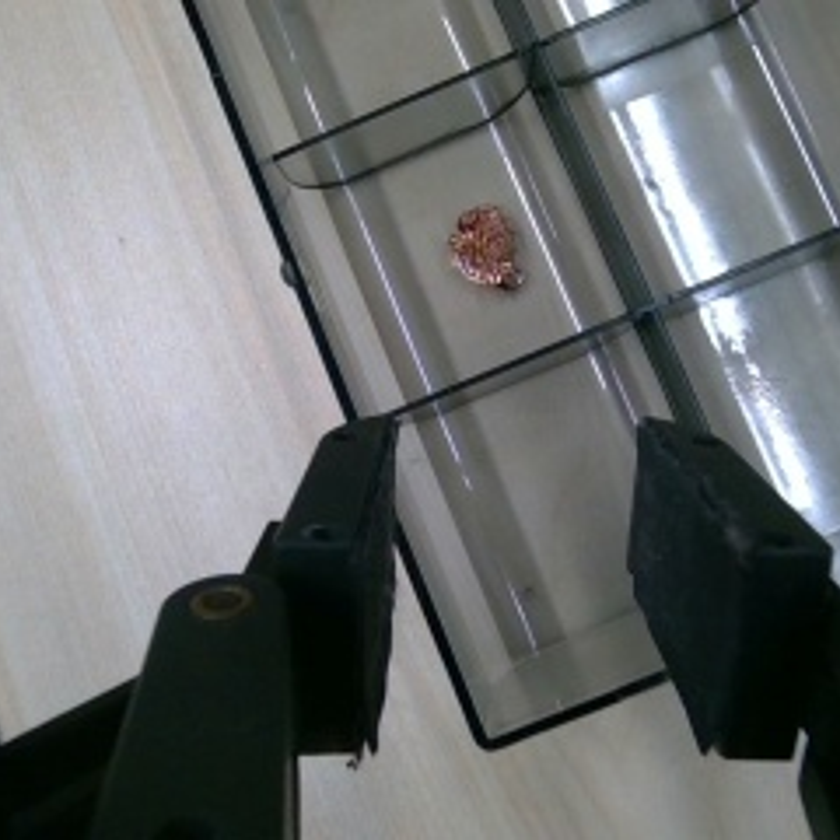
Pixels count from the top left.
Input: Say the depth of the copper trinket located at [484, 250].
Output: 18 centimeters
Input: Is the width of the copper trinket located at [484, 250] above 4 centimeters?
Output: nope
